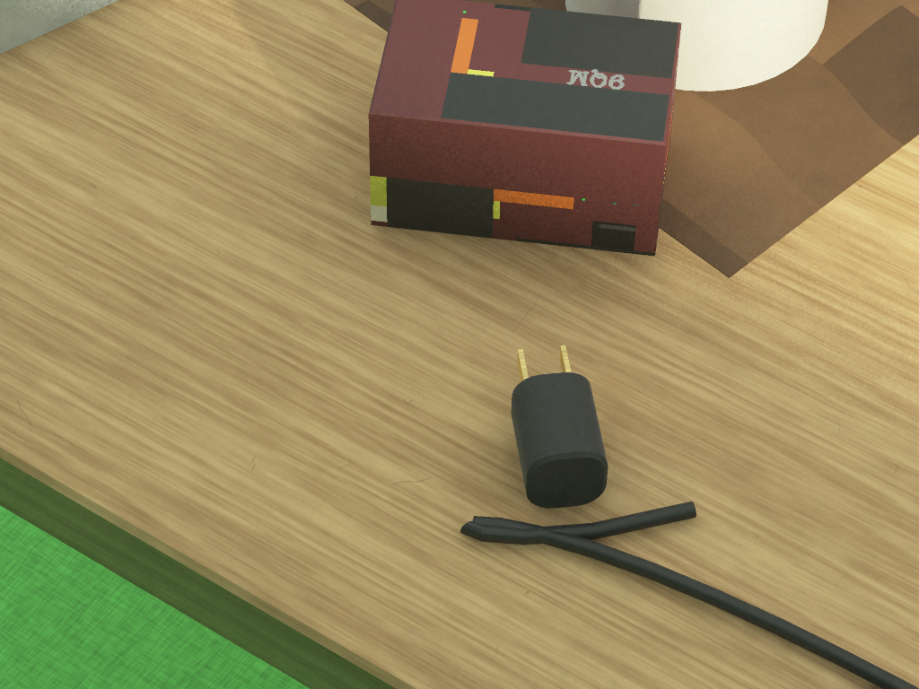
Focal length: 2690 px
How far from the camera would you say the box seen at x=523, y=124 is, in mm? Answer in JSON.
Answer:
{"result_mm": 803}
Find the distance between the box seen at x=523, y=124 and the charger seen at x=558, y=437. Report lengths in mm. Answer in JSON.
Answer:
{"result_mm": 103}
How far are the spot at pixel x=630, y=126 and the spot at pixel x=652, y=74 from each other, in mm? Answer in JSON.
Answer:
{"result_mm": 24}
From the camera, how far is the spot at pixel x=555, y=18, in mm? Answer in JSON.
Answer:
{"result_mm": 834}
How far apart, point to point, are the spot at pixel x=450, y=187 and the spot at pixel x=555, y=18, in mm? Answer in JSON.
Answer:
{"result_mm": 63}
